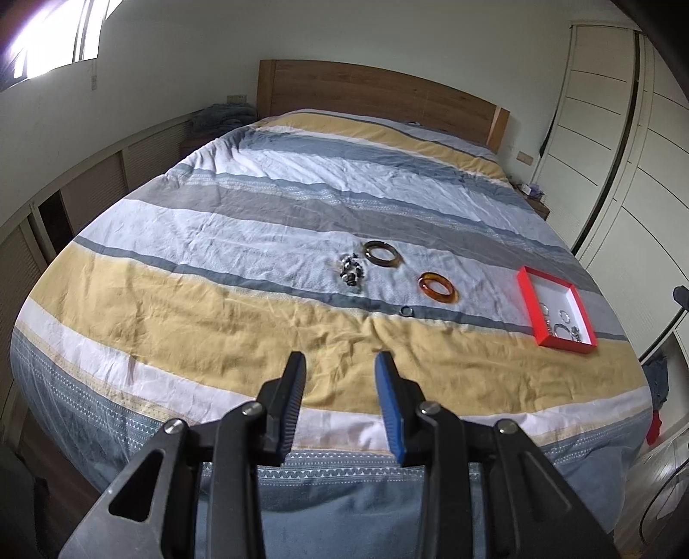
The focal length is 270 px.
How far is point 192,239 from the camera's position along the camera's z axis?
462 millimetres

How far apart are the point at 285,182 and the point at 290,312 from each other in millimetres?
503

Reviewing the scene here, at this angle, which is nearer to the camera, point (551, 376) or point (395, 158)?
point (551, 376)

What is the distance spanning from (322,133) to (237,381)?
1.369 meters

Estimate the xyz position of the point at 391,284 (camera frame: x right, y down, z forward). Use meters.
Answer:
(0.088, -0.009, 0.460)

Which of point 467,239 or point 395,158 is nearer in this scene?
point 467,239

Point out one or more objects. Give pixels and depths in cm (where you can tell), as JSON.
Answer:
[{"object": "red box", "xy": [527, 302], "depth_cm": 48.5}, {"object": "striped duvet", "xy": [240, 327], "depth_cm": 34.8}, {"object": "small ring", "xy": [408, 309]}, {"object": "dark olive bangle", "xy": [384, 254]}, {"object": "dark beaded bracelet", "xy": [352, 272]}, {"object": "amber bangle", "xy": [437, 287]}]

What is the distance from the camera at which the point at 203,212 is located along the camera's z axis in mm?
537

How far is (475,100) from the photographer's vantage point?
4.497 feet

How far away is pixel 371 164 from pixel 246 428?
1068 mm

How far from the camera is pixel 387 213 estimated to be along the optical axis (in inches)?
26.14

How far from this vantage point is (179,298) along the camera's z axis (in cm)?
35.8

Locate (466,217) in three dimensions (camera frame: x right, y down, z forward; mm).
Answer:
(403, -232, 759)

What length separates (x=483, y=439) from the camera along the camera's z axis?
2.53 inches

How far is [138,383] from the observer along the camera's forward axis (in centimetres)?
24.5

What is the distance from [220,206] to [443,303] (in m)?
0.537

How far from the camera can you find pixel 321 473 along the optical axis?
212mm

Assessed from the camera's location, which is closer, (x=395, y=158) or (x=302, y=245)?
(x=302, y=245)
